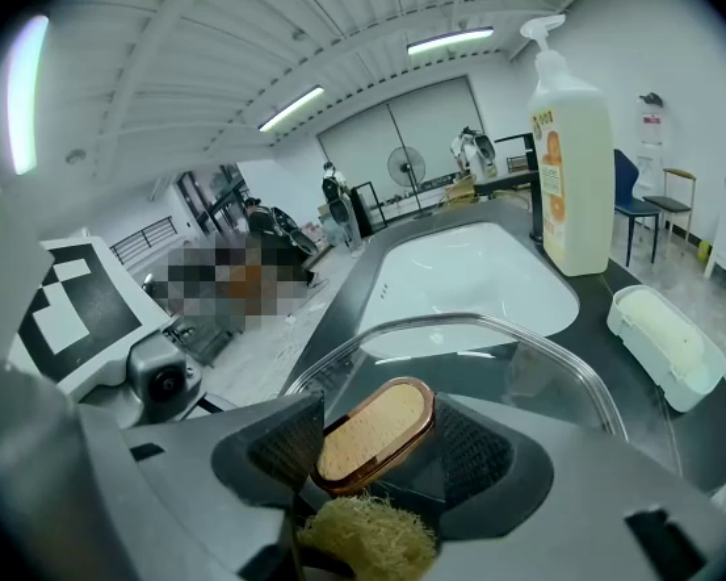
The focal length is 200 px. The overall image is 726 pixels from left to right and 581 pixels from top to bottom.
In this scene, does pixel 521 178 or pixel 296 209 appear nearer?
pixel 521 178

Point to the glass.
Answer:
(486, 360)

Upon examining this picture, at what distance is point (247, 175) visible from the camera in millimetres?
3986

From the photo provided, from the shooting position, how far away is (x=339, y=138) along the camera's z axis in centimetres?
380.4

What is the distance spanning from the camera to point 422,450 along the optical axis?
0.12 metres

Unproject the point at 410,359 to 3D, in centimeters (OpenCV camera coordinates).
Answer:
(5.0, 7.3, 19.9)

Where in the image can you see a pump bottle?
[575,164]

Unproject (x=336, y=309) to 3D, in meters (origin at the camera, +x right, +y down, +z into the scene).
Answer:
(-0.051, 0.036, 0.379)

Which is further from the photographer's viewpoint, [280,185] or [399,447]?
[280,185]

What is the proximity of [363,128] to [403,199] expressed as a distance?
71.02 inches

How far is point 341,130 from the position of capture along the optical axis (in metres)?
3.72

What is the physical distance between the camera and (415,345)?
0.693ft

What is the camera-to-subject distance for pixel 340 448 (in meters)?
0.09

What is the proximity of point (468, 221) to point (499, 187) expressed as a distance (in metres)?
0.29

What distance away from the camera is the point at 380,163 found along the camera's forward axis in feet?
12.71

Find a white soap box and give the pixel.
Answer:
(670, 341)

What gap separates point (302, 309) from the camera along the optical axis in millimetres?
2493

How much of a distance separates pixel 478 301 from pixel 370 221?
414.8cm

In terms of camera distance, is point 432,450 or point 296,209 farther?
point 296,209

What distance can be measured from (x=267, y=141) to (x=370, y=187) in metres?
2.57
